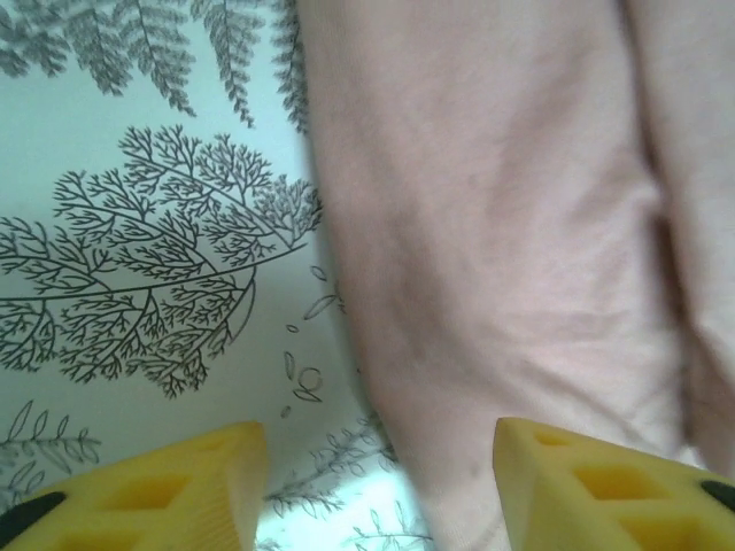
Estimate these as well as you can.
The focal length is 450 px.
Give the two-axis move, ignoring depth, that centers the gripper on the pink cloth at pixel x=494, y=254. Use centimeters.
3 to the right, then 2 up
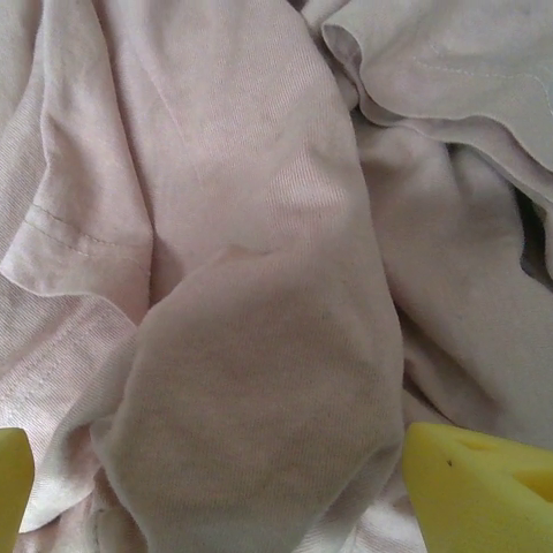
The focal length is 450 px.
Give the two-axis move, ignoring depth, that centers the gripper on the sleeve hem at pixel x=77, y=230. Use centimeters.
4 to the left, then 2 up
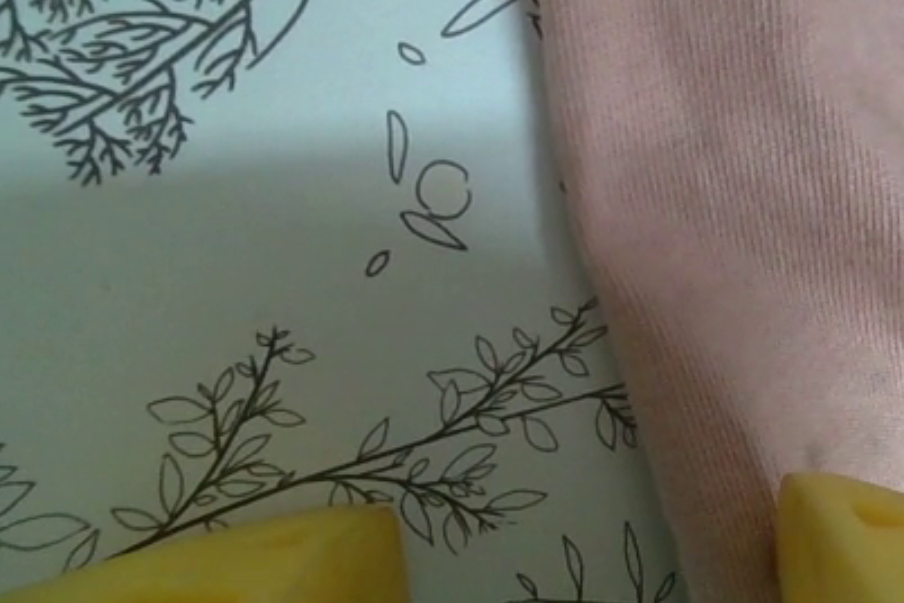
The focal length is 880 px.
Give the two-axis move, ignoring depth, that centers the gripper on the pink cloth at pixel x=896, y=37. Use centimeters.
4 to the right, then 4 up
